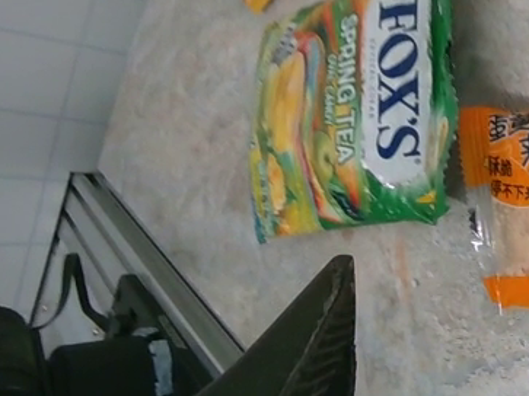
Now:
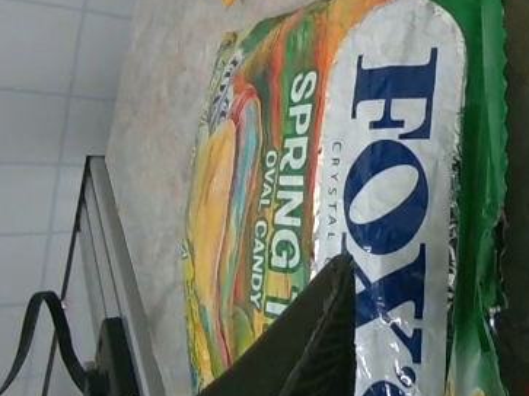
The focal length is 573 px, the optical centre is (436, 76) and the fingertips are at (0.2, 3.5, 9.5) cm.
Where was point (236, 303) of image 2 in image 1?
[315, 129]
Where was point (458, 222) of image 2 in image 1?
[431, 57]
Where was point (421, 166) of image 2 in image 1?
[414, 40]
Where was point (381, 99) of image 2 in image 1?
[393, 18]
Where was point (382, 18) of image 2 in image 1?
out of view
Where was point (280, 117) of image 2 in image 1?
[335, 39]
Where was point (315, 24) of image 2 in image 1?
out of view
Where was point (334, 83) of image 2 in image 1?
[367, 16]
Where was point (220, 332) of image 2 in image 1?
[301, 153]
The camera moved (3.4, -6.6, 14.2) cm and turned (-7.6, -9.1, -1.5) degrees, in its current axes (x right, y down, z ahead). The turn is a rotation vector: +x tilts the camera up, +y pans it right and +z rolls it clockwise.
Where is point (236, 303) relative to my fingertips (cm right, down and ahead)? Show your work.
Same point in image 1: (315, 129)
Lens distortion: small
With the camera's turn undone = (315, 129) rotated by (7.6, 9.1, 1.5) degrees = (408, 50)
Shift in y = 50 - 303 = -253 px
Pixels from centre = 50 - 76 = -26 px
Depth = (focal length * move down - pixels from centre * move ahead) / shift = (573 * (-6.6) - (-26) * 14.2) / (-253) = (-3781.8 - (-369.2)) / (-253) = -3412.6 / (-253) = 13.5 cm
Right of the camera = (x - centre x) * depth / focal length = (236 - 436) * 13.5 / 573 = -4.7 cm
Down from the camera = (y - centre y) * depth / focal length = (303 - 76) * 13.5 / 573 = 5.3 cm
From the fingertips = (right, down, depth) - fingertips = (-4.7, 5.3, 13.5) - (0.2, 3.5, 9.5) = (-4.9, 1.8, 4.0) cm
Between the fingers? no
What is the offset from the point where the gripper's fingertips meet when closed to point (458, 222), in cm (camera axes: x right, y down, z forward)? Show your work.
Same point in image 1: (431, 57)
Lens distortion: small
With the camera's turn undone = (431, 57) rotated by (7.6, 9.1, 1.5) degrees = (525, -20)
Shift in y = -20 - 222 = -242 px
Pixels from centre = -20 - 76 = -96 px
Depth = (focal length * move down - pixels from centre * move ahead) / shift = (573 * (-6.6) - (-96) * 14.2) / (-242) = (-3781.8 - (-1363.2)) / (-242) = -2418.6 / (-242) = 10.0 cm
Right of the camera = (x - centre x) * depth / focal length = (458 - 436) * 10.0 / 573 = 0.4 cm
Down from the camera = (y - centre y) * depth / focal length = (222 - 76) * 10.0 / 573 = 2.5 cm
From the fingertips = (right, down, depth) - fingertips = (0.4, 2.5, 10.0) - (0.2, 3.5, 9.5) = (0.2, -1.0, 0.5) cm
Between the fingers? maybe
